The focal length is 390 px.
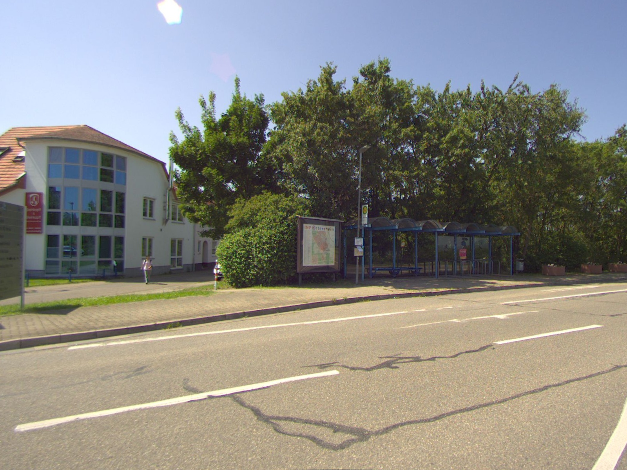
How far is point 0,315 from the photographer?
7.94 m

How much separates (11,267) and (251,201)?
814cm

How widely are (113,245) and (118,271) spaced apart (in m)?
1.68

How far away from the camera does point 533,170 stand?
23.9m

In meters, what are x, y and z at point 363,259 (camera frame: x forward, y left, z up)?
(18.88, -2.50, -1.14)

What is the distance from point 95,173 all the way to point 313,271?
17607 millimetres

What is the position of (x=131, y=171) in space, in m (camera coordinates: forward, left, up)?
(27.57, 12.52, 4.20)

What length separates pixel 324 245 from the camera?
15.6m

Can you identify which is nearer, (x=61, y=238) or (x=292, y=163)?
(x=292, y=163)

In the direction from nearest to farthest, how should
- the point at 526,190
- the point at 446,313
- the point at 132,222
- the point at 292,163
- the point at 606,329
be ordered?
the point at 606,329 → the point at 446,313 → the point at 292,163 → the point at 526,190 → the point at 132,222

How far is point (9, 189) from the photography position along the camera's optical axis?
2450 centimetres

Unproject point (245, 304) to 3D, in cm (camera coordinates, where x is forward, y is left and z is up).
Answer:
(991, 170, -169)

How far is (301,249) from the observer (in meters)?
14.8

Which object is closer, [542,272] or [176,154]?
[176,154]

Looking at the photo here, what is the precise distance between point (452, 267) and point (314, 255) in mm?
8420

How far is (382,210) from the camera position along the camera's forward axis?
20371 mm

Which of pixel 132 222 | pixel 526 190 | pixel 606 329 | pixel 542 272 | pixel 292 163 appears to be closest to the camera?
pixel 606 329

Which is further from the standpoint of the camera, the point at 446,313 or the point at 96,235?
the point at 96,235

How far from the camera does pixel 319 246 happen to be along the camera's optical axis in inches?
609

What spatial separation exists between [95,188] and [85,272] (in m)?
5.13

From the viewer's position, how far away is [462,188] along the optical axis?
71.8ft

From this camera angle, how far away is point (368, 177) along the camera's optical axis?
665 inches

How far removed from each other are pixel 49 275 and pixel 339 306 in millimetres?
21370
